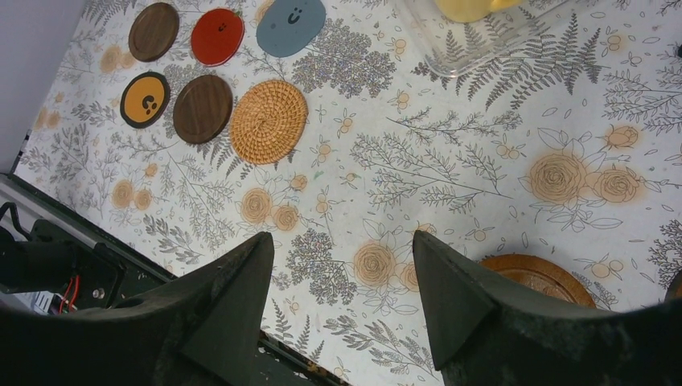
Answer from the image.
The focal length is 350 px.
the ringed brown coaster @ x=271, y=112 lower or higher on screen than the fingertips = higher
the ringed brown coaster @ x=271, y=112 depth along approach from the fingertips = 24 centimeters
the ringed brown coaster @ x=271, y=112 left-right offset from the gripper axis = 8 centimeters left
